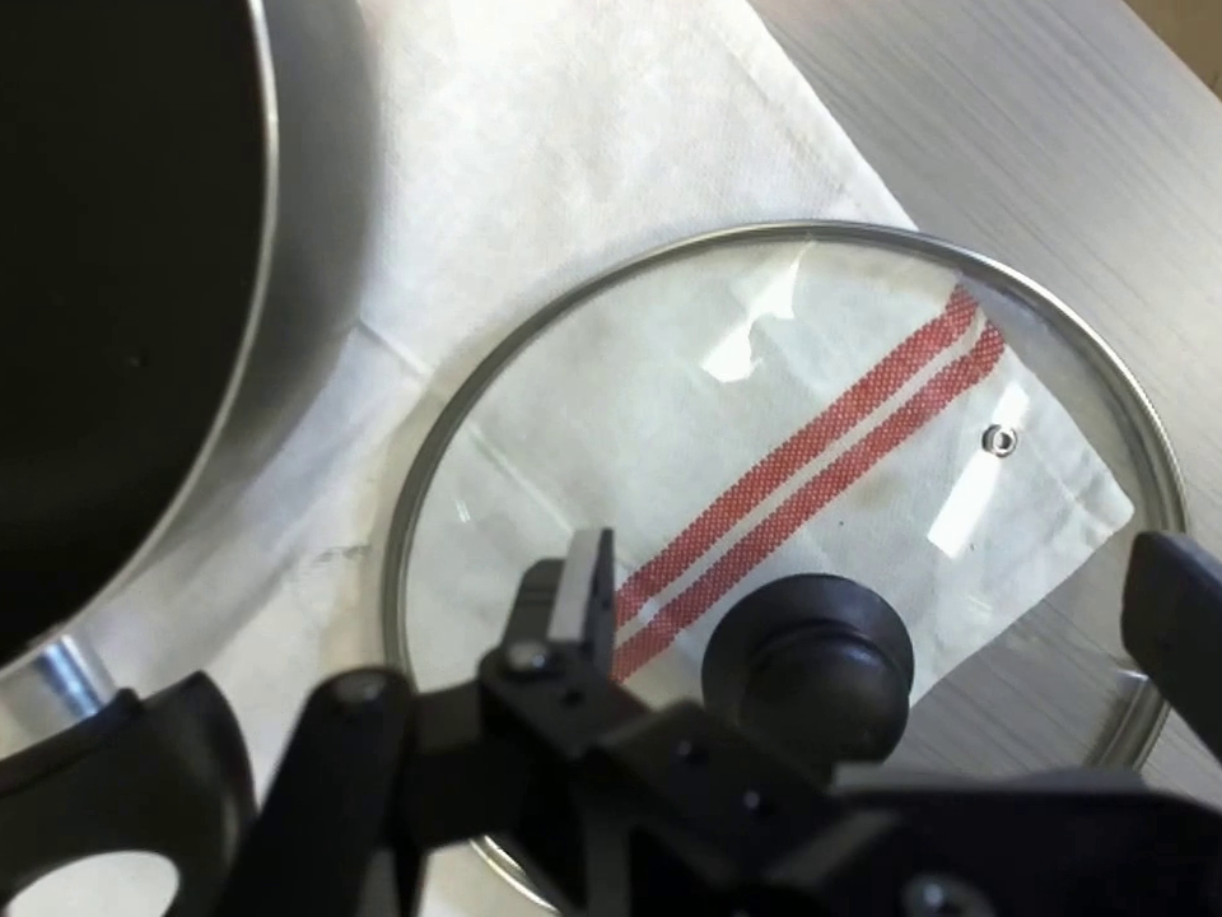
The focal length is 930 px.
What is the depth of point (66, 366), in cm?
26.4
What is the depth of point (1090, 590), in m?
0.298
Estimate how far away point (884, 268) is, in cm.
26.9
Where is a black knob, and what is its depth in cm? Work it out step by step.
Position in the image: (810, 653)
Edges: (728, 612), (906, 721)
Size in the image = sqrt((906 - 728)^2 + (721 - 612)^2) = 209 px
True size: about 5.8 cm
Distance from the camera = focal length * true size / size in the image = 930 * 5.8 / 209 = 25.8 cm
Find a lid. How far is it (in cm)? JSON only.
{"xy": [810, 399], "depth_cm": 27.8}
